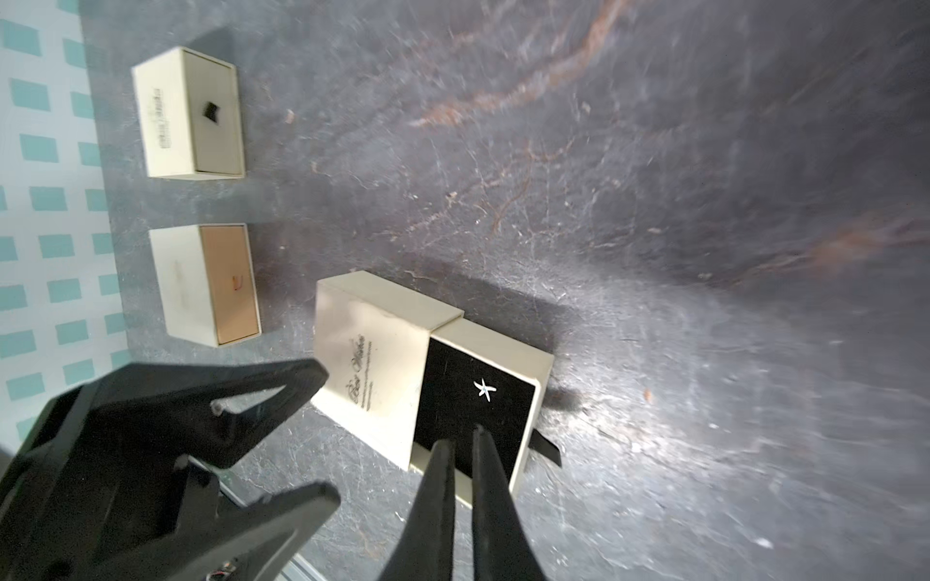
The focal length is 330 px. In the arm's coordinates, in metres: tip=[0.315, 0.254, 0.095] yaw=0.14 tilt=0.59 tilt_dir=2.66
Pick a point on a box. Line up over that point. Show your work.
Box: at (185, 83)
Where the gripper would land: (525, 383)
Gap right in the image ≈ -0.242 m
Gap up in the image ≈ 0.159 m
Image right, in the arm's axes = (cos(yaw), sin(yaw)) = (cos(0.14), sin(0.14)) = (0.990, 0.140)
Image up, in the arm's axes = (-sin(yaw), cos(yaw)) = (-0.140, 0.990)
Move = gap right × image right + gap up × image up = -0.242 × (0.990, 0.140) + 0.159 × (-0.140, 0.990) = (-0.262, 0.124) m
Goal = tip + move = (0.315, 0.254) + (-0.262, 0.124) = (0.053, 0.378) m
Length of the move = √((-0.262)² + 0.124²) = 0.290 m
Already lined up (within 0.02 m)? 0.290 ≥ 0.02, so no
